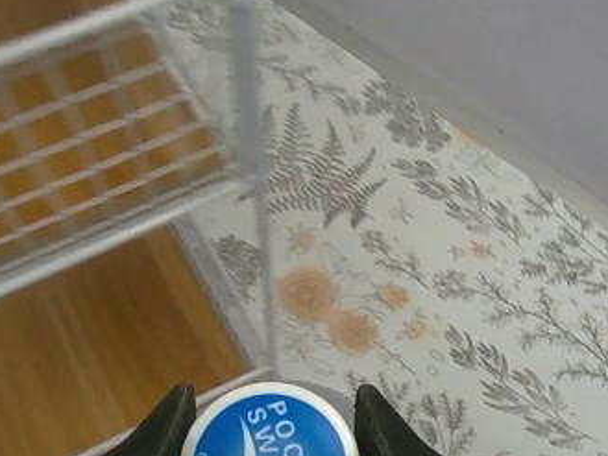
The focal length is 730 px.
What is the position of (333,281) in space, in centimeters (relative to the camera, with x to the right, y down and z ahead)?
(2.0, 3.6, 48.7)

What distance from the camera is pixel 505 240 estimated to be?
1.653 feet

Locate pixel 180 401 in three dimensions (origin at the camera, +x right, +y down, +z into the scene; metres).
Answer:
(-0.022, 0.031, 0.127)

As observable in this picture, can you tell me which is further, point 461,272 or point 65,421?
point 461,272

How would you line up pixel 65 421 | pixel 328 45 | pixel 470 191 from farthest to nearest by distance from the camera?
pixel 328 45
pixel 470 191
pixel 65 421

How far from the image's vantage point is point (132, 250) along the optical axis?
1.593 ft

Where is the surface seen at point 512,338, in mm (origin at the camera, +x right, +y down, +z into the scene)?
(134, 71, 464)

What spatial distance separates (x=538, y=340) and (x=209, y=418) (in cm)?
38.8

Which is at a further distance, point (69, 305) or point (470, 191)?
point (470, 191)

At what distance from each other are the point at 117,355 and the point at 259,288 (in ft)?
0.338

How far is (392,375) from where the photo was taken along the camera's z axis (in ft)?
1.476

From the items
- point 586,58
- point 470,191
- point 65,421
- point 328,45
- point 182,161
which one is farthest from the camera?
point 328,45

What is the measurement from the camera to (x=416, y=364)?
454 mm

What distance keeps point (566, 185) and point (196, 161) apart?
1.236 feet

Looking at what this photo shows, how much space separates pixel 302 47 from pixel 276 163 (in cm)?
11.9

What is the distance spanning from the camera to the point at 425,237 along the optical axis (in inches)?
19.90

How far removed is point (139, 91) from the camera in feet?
0.784

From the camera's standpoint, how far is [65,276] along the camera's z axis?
47.5 centimetres

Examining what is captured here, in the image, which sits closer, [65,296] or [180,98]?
[180,98]

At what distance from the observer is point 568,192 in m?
0.526

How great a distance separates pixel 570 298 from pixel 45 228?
14.58 inches

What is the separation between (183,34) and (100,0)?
35.8 cm

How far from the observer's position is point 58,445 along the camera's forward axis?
413mm
